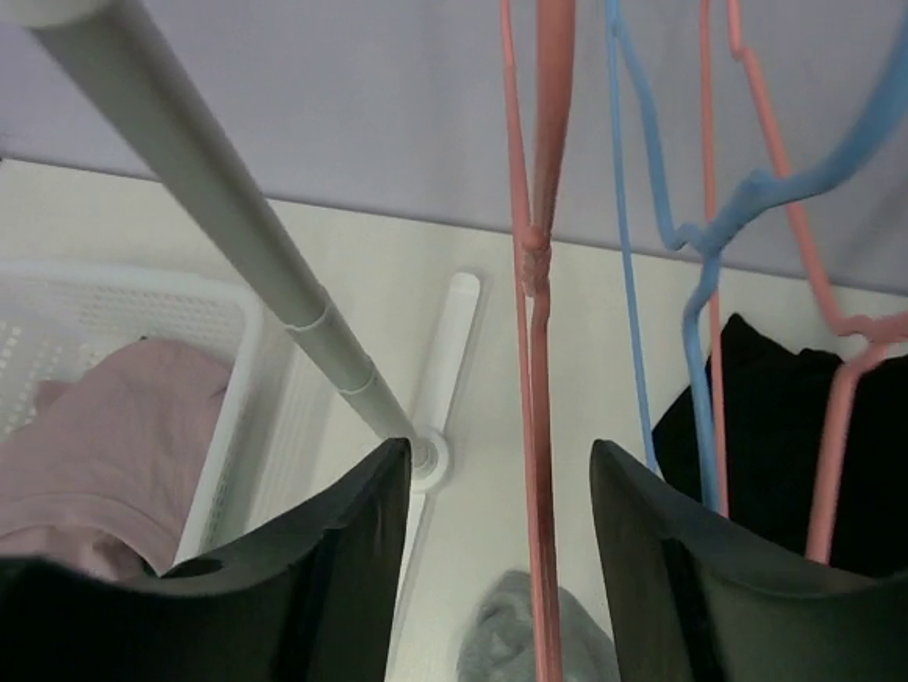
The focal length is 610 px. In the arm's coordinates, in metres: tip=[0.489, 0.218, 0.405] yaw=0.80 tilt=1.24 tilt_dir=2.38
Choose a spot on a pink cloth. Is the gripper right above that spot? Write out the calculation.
Pink cloth: at (99, 477)
Going straight down, the gripper lands at: (525, 568)
Gap right in the image ≈ -0.324 m
Gap up in the image ≈ 0.061 m
Image right, in the arm's axes = (cos(yaw), sin(yaw)) = (cos(0.80), sin(0.80)) = (0.697, 0.717)
Image up, in the arm's axes = (-sin(yaw), cos(yaw)) = (-0.717, 0.697)
Move = gap right * image right + gap up * image up = -0.324 * (0.697, 0.717) + 0.061 * (-0.717, 0.697) = (-0.270, -0.190) m
New position = tip + move = (0.489, 0.218) + (-0.270, -0.190) = (0.219, 0.028) m
Length of the move = sqrt((-0.270)^2 + (-0.190)^2) = 0.330 m
Lined up (within 0.02 m)? 0.330 >= 0.02, so no
